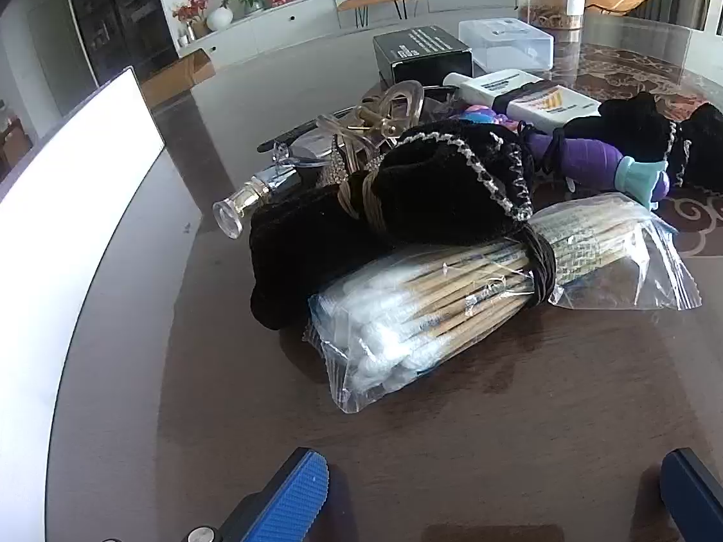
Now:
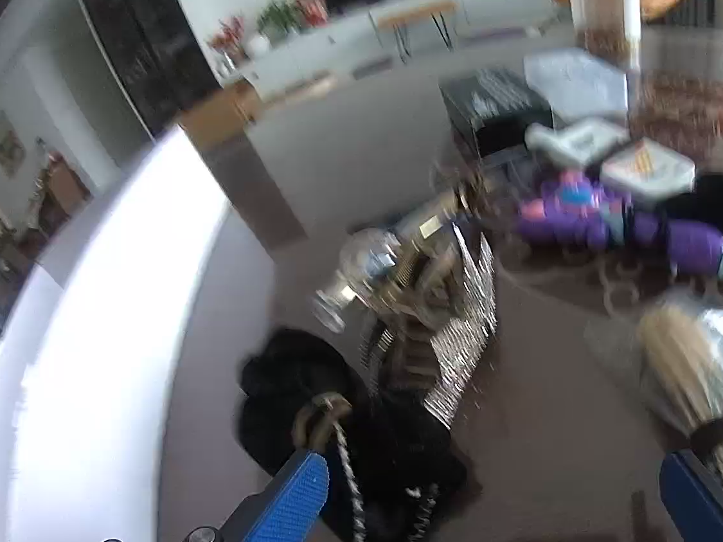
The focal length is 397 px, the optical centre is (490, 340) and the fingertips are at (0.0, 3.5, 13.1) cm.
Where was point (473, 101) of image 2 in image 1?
[399, 49]
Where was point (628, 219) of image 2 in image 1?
[523, 135]
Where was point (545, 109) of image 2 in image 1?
[463, 52]
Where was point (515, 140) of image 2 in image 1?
[433, 82]
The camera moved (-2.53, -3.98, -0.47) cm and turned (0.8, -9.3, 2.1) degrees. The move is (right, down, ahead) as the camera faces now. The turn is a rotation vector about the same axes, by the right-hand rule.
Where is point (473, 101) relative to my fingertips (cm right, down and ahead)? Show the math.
In image 1: (399, 49)
Lens distortion: too large to triangulate
Depth ≈ 24.6 cm
Right of the camera ≈ -1.2 cm
Down from the camera ≈ -17.0 cm
Offset = (right, down, depth) - fingertips = (-1.2, -17.0, 24.6) - (0.0, 3.5, 13.1) = (-1.2, -20.5, 11.5) cm
Is that point where the fingertips would close? no
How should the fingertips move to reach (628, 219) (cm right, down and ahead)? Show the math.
In image 1: (523, 135)
Lens distortion: too large to triangulate
Depth ≈ 18.6 cm
Right of the camera ≈ 7.0 cm
Down from the camera ≈ -6.1 cm
Offset = (right, down, depth) - fingertips = (7.0, -6.1, 18.6) - (0.0, 3.5, 13.1) = (7.0, -9.6, 5.5) cm
Is that point where the fingertips would close? no
